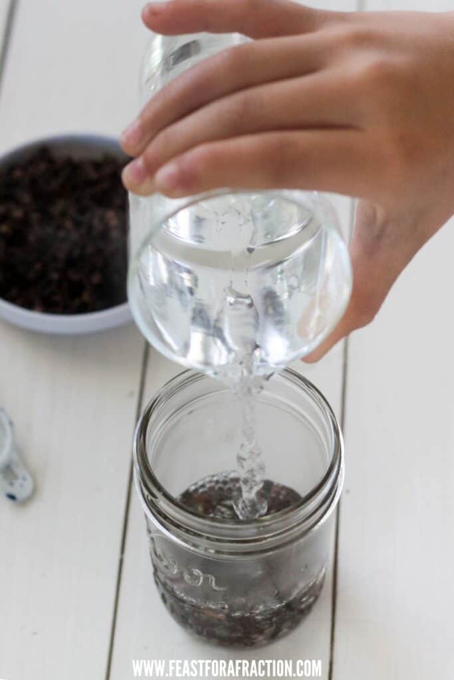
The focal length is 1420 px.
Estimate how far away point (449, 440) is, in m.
0.73
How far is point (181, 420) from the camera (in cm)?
65.9
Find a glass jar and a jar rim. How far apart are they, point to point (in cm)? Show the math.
Glass jar: pixel (220, 544), depth ≈ 59.5 cm
Jar rim: pixel (221, 526), depth ≈ 58.4 cm
Gap across the image ≈ 1.0 cm
Depth gap = 59.5 - 58.4 = 1.1 cm
Straight-line distance = sqrt(gap across the image^2 + depth gap^2) = sqrt(1.0^2 + 1.1^2) = 1.5 cm
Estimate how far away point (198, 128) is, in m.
0.49
